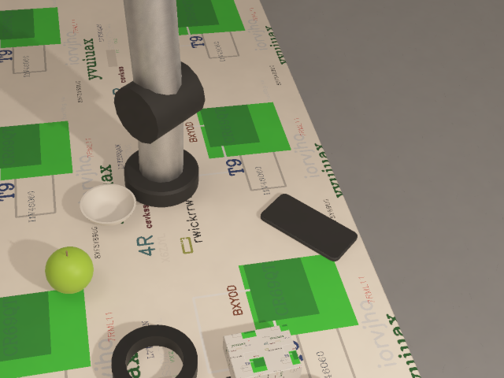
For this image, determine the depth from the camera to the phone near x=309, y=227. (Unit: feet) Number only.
4.1
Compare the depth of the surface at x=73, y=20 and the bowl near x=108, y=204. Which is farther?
surface at x=73, y=20
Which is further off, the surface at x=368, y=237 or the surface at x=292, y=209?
surface at x=368, y=237
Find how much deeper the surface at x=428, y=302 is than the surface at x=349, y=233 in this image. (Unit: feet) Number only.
2.6
